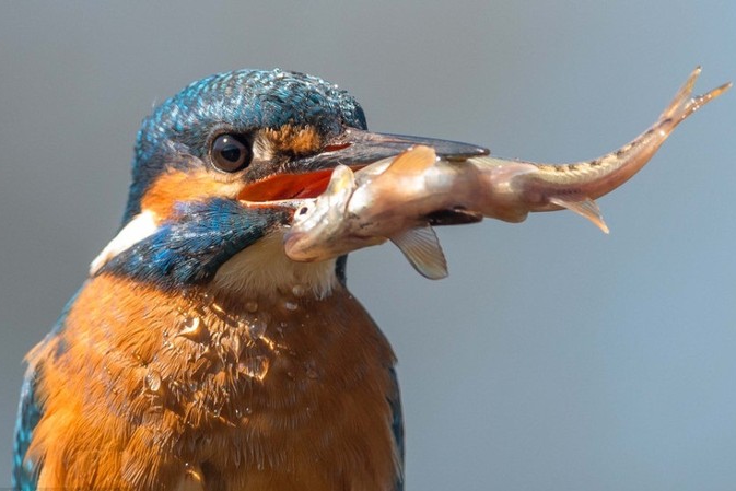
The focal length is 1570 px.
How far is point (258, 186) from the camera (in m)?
0.321
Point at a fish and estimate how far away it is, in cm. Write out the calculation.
Location: (464, 195)
Endpoints: (283, 237), (729, 86)
Size in the image = sqrt((729 - 283)**2 + (237 - 86)**2) = 471 px
Physical size ~ 8.2 cm
Depth = focal length * physical size / size in the image = 1570 * 8.2 / 471 = 27.3 cm
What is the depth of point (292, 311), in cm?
33.9
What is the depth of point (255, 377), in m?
0.332
